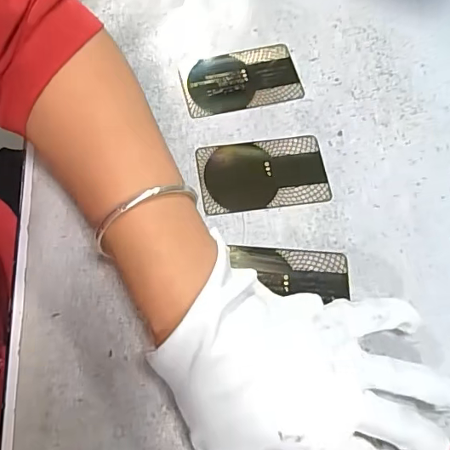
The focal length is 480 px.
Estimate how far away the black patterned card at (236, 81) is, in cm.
35.4
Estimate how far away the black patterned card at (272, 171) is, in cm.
32.2
